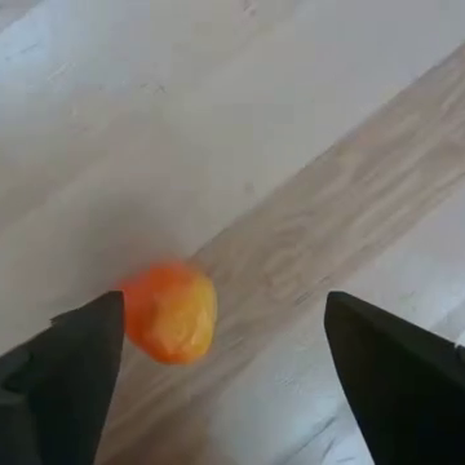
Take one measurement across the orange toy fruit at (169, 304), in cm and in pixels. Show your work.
Actual size ≈ 3.0 cm
Edges: (164, 262), (176, 364)
Size in pixels = √((176 − 164)² + (364 − 262)²) = 103 px
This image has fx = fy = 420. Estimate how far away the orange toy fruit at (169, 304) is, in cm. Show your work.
Depth = focal length × actual size / size in pixels = 420 × 3.0 / 103 = 12.2 cm
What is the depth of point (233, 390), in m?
0.158
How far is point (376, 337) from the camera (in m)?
0.081
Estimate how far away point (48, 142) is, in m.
0.125
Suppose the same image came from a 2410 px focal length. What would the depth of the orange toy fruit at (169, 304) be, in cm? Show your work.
Depth = focal length × actual size / size in pixels = 2410 × 3.0 / 103 = 70.2 cm
